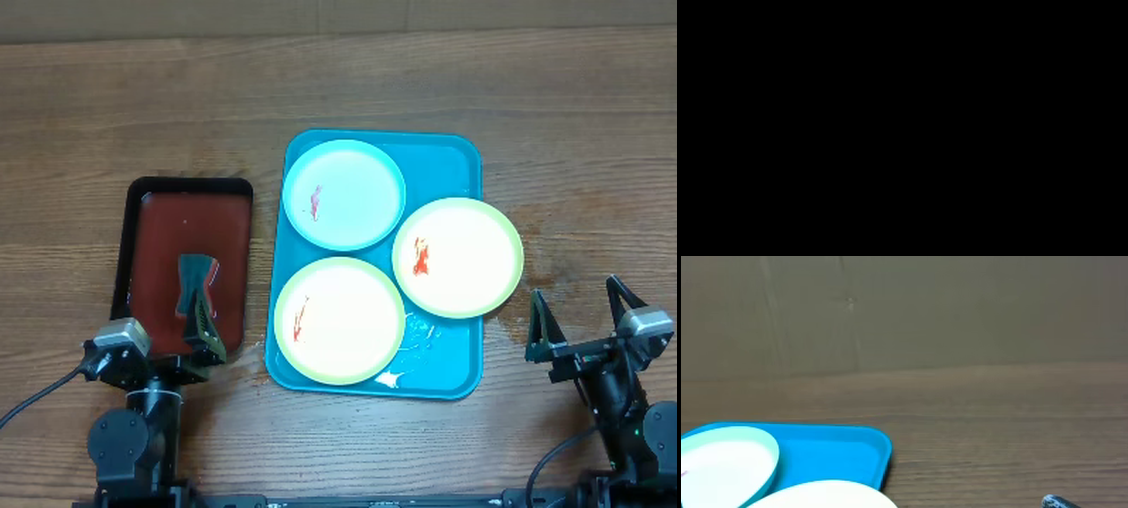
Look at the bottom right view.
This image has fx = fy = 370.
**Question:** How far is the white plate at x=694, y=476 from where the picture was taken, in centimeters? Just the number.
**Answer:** 40.8

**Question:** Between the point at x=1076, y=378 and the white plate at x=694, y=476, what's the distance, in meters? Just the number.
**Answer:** 0.517

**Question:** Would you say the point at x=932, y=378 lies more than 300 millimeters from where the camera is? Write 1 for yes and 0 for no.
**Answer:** 1

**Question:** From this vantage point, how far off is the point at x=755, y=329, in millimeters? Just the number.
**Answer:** 645

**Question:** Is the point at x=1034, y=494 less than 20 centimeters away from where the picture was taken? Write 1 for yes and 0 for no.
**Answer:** 0

